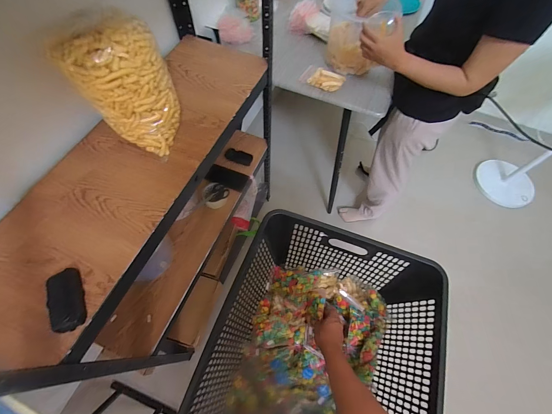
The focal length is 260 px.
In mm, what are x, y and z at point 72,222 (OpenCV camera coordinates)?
(-423, 32, 544)

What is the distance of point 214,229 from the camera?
0.913 m

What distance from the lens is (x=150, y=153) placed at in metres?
0.621

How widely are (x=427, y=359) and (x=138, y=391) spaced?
108.7 centimetres

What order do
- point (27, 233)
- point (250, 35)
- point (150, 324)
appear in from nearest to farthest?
point (27, 233)
point (150, 324)
point (250, 35)

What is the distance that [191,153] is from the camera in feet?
2.083

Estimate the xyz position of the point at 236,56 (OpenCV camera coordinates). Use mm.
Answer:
(-121, -464, 805)

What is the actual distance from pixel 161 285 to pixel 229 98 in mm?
604

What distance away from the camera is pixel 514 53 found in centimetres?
57.6

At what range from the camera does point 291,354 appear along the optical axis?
70.7 cm

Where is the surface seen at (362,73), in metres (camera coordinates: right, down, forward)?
(0.291, -0.449, 0.878)

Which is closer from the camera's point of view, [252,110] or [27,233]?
[27,233]

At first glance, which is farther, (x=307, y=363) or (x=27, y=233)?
(x=307, y=363)

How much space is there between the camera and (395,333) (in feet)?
2.156

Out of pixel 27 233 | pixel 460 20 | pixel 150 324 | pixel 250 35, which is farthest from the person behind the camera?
pixel 250 35

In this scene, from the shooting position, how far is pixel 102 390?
102.2 centimetres

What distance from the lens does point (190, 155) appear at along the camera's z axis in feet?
2.066

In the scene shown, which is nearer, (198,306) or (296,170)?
(198,306)

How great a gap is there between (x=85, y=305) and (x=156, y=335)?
0.360m

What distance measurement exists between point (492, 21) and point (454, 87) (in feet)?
0.467

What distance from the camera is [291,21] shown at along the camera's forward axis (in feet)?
3.255

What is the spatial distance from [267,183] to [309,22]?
2.317ft

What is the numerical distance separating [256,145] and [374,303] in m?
0.715
